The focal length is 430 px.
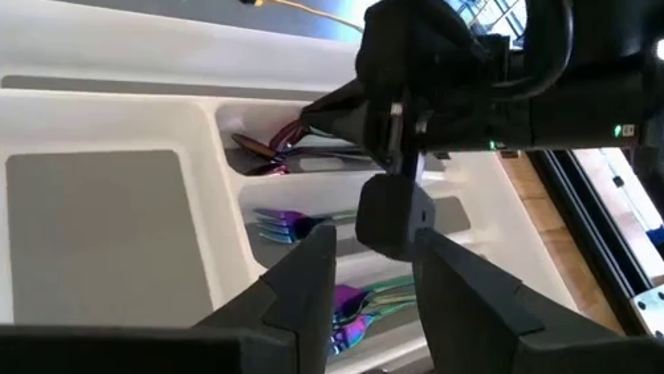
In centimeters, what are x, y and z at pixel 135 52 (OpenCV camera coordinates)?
(-13.5, -9.3, 28.9)

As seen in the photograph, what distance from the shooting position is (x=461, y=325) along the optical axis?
68 millimetres

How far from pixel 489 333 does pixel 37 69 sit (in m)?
0.31

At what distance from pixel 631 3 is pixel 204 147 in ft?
0.75

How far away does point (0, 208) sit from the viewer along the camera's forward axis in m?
0.22

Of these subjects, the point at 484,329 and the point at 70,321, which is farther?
the point at 70,321

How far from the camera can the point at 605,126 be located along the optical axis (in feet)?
0.70

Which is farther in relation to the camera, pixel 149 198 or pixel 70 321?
pixel 149 198

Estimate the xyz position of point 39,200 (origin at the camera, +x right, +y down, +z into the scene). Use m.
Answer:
(-0.162, 0.008, 0.233)

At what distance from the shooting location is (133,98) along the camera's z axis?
257 mm

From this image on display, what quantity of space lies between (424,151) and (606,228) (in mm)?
371

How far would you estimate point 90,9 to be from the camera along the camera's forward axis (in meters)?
0.26

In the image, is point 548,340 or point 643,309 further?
point 643,309

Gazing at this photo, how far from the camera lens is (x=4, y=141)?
0.763 feet

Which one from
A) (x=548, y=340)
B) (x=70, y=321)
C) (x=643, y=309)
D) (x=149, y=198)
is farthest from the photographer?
(x=643, y=309)

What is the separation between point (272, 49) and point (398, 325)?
0.23 m

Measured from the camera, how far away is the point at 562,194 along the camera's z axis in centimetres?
50.8

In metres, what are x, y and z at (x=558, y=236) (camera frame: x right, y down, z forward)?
(0.255, 0.056, 0.486)

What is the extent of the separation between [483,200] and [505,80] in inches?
7.82

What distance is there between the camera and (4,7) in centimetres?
23.7

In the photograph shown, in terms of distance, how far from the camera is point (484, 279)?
7.6 centimetres

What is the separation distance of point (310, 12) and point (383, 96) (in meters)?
2.15

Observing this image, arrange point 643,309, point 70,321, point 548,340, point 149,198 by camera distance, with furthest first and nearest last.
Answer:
point 643,309
point 149,198
point 70,321
point 548,340
